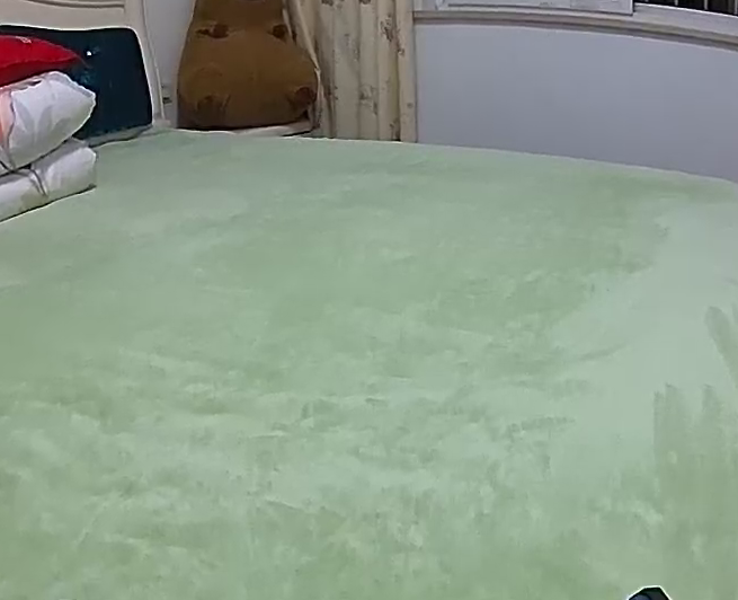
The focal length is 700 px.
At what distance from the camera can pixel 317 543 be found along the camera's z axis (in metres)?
0.365

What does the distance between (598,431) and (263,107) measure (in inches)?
88.44

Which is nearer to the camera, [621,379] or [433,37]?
[621,379]

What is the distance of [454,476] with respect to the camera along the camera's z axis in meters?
0.427

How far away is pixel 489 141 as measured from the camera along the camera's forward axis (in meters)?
2.505

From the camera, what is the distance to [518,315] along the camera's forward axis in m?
0.704

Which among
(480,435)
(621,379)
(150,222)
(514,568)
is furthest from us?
(150,222)

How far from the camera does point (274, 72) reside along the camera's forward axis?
2.500m

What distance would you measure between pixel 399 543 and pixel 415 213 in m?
0.808

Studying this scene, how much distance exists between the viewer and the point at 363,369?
1.925 feet

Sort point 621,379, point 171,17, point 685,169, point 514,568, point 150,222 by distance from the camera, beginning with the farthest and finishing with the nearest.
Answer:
point 171,17 > point 685,169 > point 150,222 > point 621,379 > point 514,568

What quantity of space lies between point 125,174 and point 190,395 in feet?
4.301

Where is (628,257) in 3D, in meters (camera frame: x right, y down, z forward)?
(0.351, -0.066, 0.900)

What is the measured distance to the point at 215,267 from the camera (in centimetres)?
88.6

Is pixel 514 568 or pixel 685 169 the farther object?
pixel 685 169

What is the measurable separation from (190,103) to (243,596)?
7.831ft

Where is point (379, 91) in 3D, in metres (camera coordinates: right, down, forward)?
(0.038, -0.774, 2.493)

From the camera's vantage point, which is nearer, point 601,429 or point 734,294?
point 601,429

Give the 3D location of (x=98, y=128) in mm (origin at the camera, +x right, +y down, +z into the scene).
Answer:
(-886, -599, 2146)

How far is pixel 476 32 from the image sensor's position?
2.418 metres

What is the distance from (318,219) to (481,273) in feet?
1.189

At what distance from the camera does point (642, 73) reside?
2.164m

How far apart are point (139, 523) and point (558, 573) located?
245 millimetres
